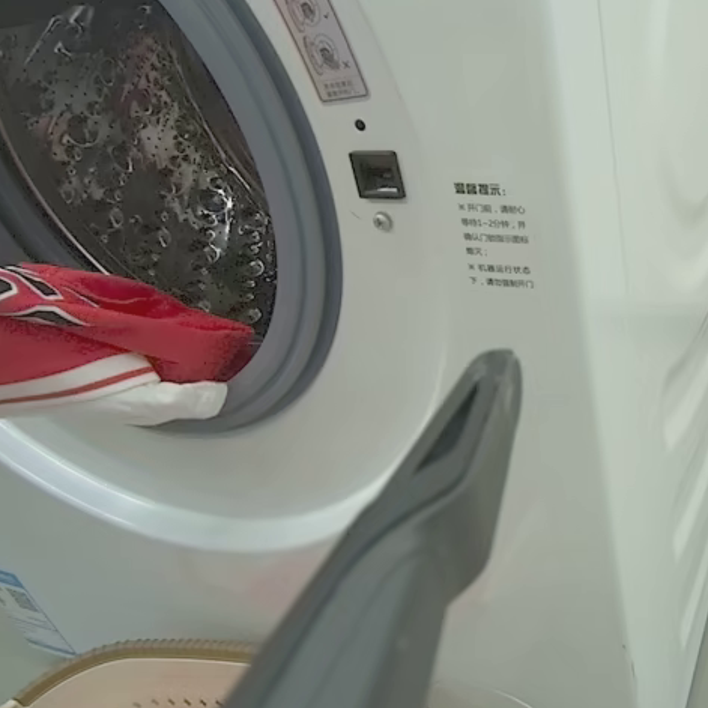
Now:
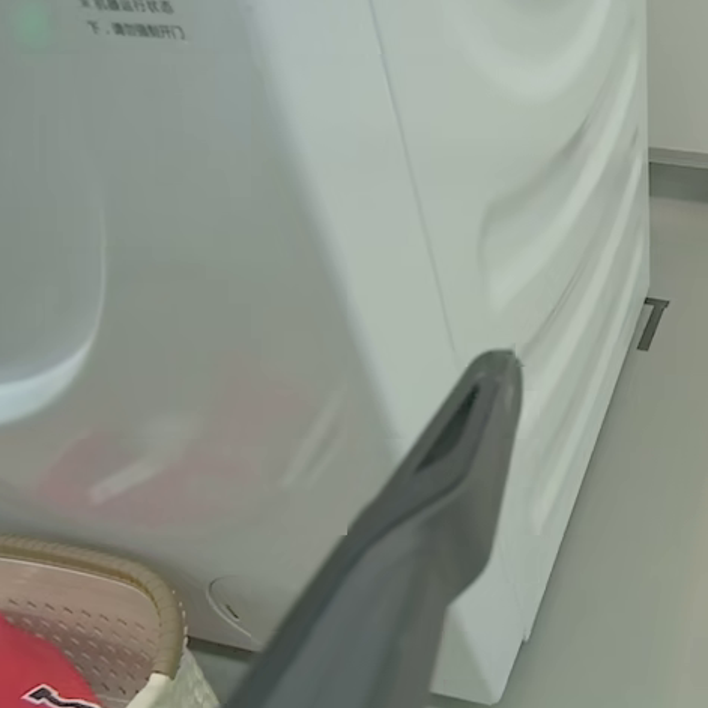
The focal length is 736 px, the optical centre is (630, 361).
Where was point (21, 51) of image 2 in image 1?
[393, 286]
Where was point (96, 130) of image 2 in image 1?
[452, 339]
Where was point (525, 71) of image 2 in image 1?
[687, 271]
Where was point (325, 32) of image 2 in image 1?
[606, 275]
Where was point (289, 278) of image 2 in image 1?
[564, 435]
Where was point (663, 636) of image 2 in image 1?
out of view
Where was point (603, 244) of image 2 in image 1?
out of view
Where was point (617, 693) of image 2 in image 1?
out of view
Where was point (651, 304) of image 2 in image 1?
out of view
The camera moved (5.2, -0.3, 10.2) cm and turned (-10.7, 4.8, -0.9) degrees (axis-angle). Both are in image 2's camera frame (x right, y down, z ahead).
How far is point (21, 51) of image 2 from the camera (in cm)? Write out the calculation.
In image 1: (393, 286)
Lens distortion: too large to triangulate
Estimated depth ≈ 22.9 cm
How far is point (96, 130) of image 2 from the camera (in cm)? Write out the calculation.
In image 1: (452, 339)
Lens distortion: small
Corrected for the turn = (452, 339) rotated by (10.7, -4.8, 0.9) degrees = (381, 193)
Shift in x = 381 − 96 = 285 px
Pixels from centre = 381 − 630 = -249 px
Depth = (focal length × move right − pixels from centre × move ahead) ÷ shift = (736 × 5.2 − (-249) × 10.2) ÷ 285 = (3827.2 − (-2539.8)) ÷ 285 = 6367 ÷ 285 = 22.3 cm
